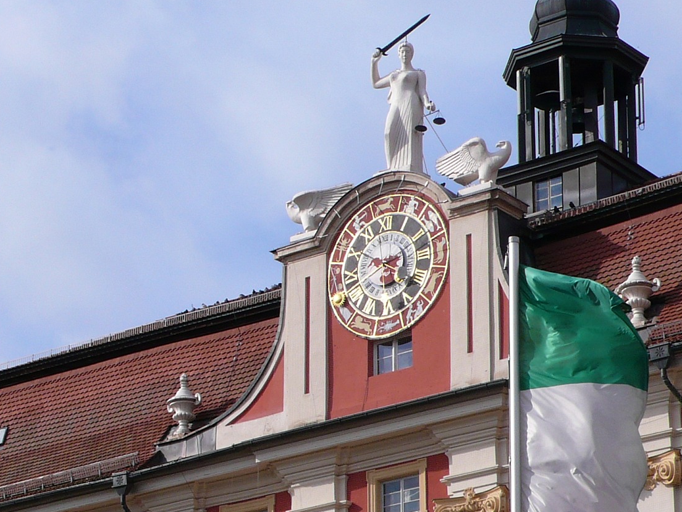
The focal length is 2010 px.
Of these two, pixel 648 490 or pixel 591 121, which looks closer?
pixel 648 490

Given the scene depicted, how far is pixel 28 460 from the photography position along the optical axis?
40.4 metres

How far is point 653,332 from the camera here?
32.3m

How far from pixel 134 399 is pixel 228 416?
3465mm

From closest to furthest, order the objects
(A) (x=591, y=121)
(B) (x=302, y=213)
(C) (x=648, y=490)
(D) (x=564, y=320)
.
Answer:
1. (D) (x=564, y=320)
2. (C) (x=648, y=490)
3. (B) (x=302, y=213)
4. (A) (x=591, y=121)

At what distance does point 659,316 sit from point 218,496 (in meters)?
8.91

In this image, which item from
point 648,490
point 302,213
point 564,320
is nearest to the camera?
point 564,320

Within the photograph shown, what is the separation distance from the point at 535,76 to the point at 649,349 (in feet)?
50.1

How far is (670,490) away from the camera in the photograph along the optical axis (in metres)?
31.1

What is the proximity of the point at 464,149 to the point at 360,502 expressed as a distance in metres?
6.51

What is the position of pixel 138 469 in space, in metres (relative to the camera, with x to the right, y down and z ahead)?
(-3.73, 3.94, 37.23)

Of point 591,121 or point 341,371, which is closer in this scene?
point 341,371

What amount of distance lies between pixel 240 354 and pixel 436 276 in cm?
512

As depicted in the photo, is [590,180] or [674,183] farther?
[590,180]

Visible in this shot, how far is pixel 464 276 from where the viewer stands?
34.8m

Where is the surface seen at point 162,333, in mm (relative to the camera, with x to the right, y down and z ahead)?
(-3549, 1545, 40241)

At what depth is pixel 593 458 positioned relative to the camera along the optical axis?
17476mm

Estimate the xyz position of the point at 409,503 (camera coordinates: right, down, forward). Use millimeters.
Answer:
(1150, 4190, 33936)

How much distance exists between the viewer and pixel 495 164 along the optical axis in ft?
116

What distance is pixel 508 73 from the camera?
4636cm

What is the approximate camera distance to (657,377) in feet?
104

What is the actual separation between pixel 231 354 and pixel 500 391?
24.9 feet

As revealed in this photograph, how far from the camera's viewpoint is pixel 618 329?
1830 centimetres
